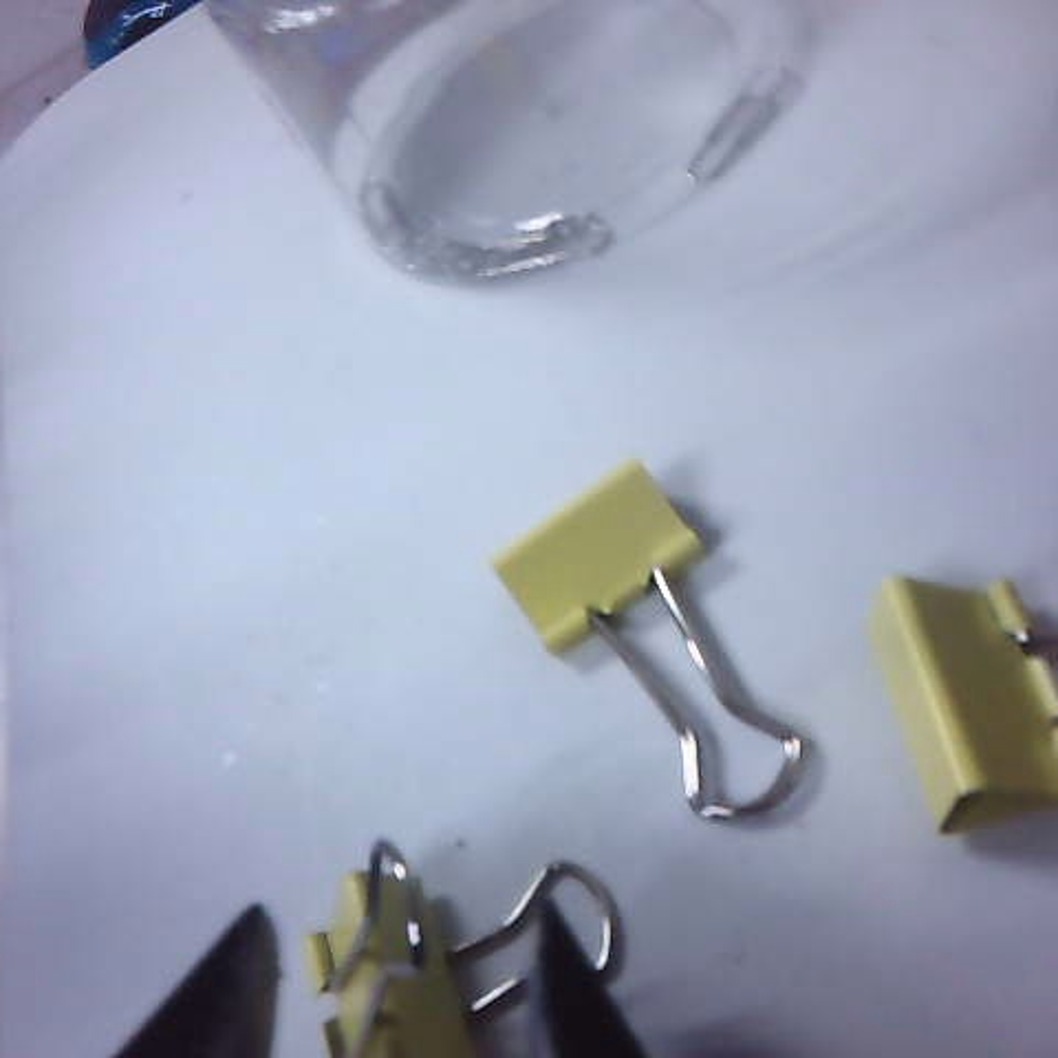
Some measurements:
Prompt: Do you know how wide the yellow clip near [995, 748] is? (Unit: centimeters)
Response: Roughly 1.6 cm.

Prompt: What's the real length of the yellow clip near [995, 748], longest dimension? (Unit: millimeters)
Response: I'd say 25 mm.

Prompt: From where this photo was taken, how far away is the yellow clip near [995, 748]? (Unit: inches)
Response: 4.0 in.

